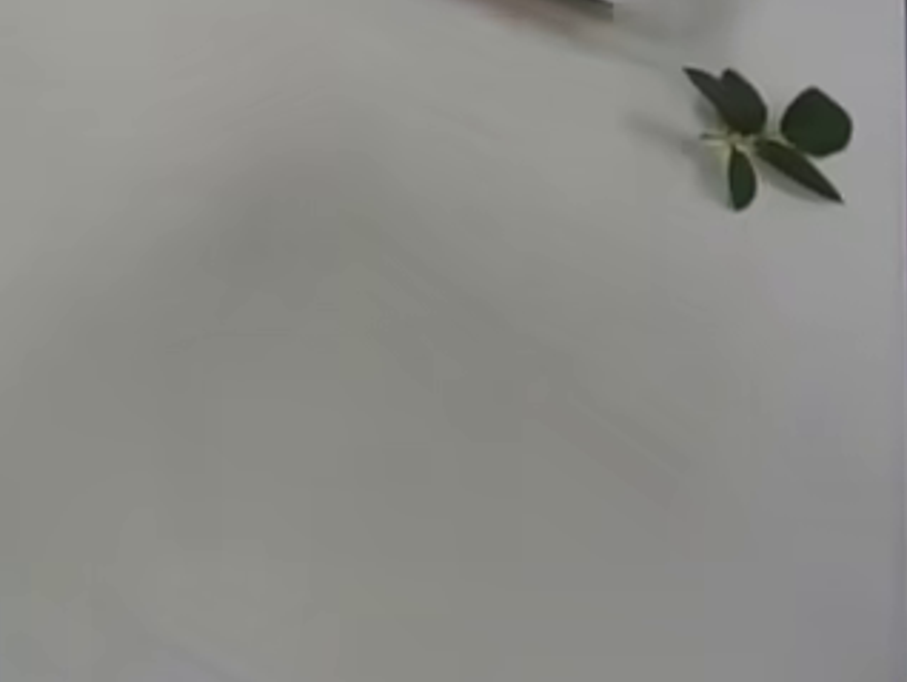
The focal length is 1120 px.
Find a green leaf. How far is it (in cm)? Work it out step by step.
Pixel: (814, 124)
Edges: (792, 102), (841, 151)
Size in the image = √((841 − 792)² + (151 − 102)²) = 69 px
True size ≈ 4.2 cm
Depth = focal length × true size ÷ size in the image = 1120 × 4.2 ÷ 69 = 68.2 cm
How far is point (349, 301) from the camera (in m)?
0.521
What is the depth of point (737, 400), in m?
0.530
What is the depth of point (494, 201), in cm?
59.1
